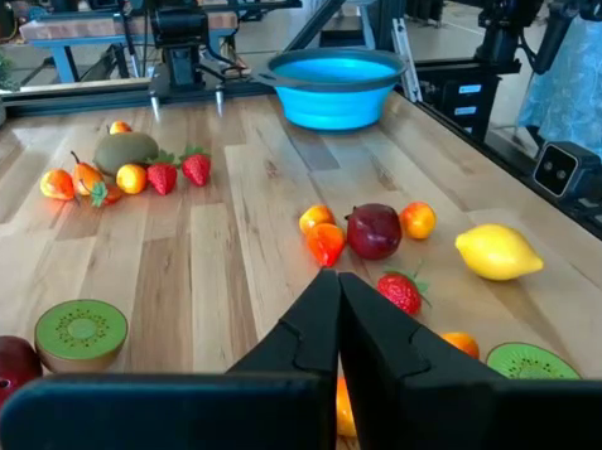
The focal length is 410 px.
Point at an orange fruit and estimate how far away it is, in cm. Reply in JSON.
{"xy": [418, 217], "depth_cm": 36.5}
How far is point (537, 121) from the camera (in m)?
2.526
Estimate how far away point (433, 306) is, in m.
0.308
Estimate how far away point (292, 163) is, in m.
0.512
